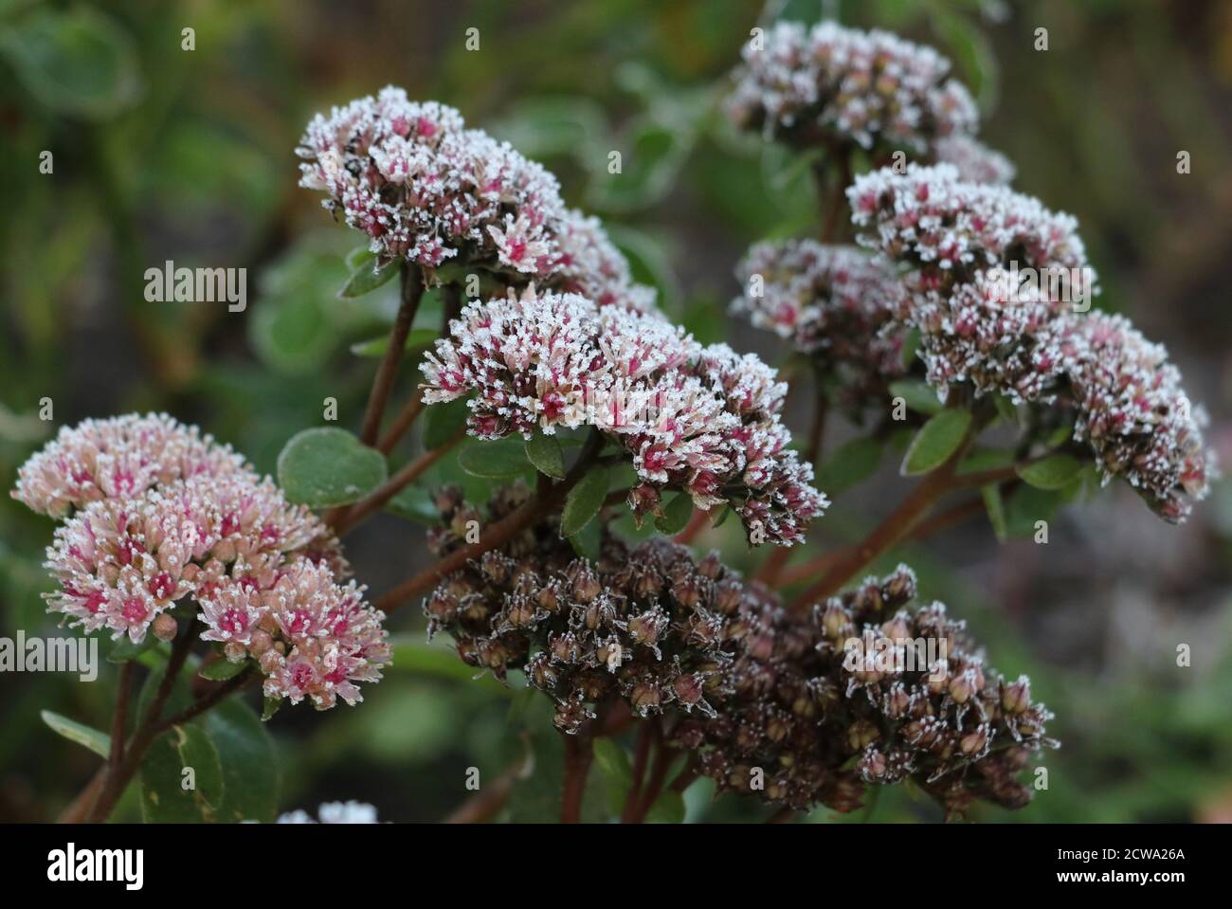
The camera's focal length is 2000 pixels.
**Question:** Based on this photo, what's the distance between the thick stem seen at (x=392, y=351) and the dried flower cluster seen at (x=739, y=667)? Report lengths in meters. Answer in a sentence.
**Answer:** The estimated distance from the dried flower cluster seen at (x=739, y=667) to the thick stem seen at (x=392, y=351) is 0.084 meters.

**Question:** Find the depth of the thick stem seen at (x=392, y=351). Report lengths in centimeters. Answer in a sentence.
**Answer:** The thick stem seen at (x=392, y=351) has a depth from the camera of 36.1 centimeters.

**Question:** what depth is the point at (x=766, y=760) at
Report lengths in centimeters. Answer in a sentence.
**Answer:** Seen from the camera, the point at (x=766, y=760) lies at a depth of 35.2 centimeters.

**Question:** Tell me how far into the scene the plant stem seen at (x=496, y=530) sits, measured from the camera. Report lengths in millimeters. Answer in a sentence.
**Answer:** The estimated depth of the plant stem seen at (x=496, y=530) from the camera is 350 millimeters.

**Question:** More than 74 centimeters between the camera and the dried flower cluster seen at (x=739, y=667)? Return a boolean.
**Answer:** False

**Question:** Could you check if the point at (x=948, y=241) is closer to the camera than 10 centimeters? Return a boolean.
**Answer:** False

